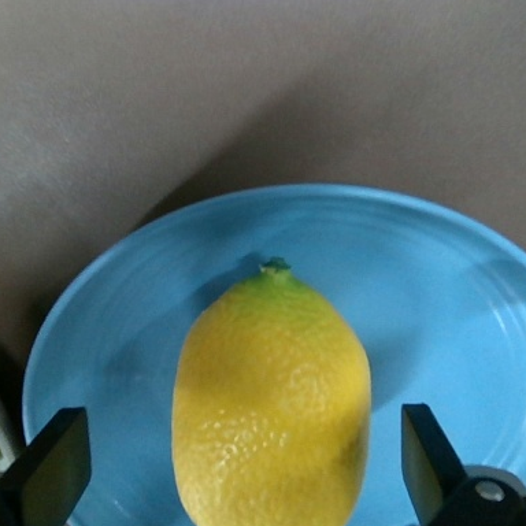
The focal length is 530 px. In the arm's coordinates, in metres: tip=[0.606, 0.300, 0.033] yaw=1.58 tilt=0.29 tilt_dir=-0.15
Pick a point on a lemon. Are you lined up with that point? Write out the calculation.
Lemon: at (270, 403)
Spot straight below the gripper: (246, 412)
Gap right in the image: about 0.009 m
Gap up in the image: about 0.020 m
Image right, in the arm's axes = (cos(yaw), sin(yaw)) = (cos(1.58), sin(1.58)) = (-0.009, 1.000)
Image up, in the arm's axes = (-sin(yaw), cos(yaw)) = (-1.000, -0.009)
Move = gap right * image right + gap up * image up = 0.009 * (-0.009, 1.000) + 0.020 * (-1.000, -0.009) = (-0.020, 0.009) m
Goal = tip + move = (0.606, 0.300) + (-0.020, 0.009) = (0.586, 0.309) m
Length of the move = sqrt((-0.020)^2 + 0.009^2) = 0.022 m
Lined up (within 0.02 m)? 0.022 >= 0.02, so no
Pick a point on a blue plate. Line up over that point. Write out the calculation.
Blue plate: at (467, 330)
Spot straight below the gripper: (246, 412)
Gap right in the image: about 0.076 m
Gap up in the image: about 0.008 m
Image right, in the arm's axes = (cos(yaw), sin(yaw)) = (cos(1.58), sin(1.58)) = (-0.009, 1.000)
Image up, in the arm's axes = (-sin(yaw), cos(yaw)) = (-1.000, -0.009)
Move = gap right * image right + gap up * image up = 0.076 * (-0.009, 1.000) + 0.008 * (-1.000, -0.009) = (-0.009, 0.076) m
Goal = tip + move = (0.606, 0.300) + (-0.009, 0.076) = (0.597, 0.376) m
Length of the move = sqrt((-0.009)^2 + 0.076^2) = 0.077 m
Lined up already (within 0.02 m)? 0.077 >= 0.02, so no
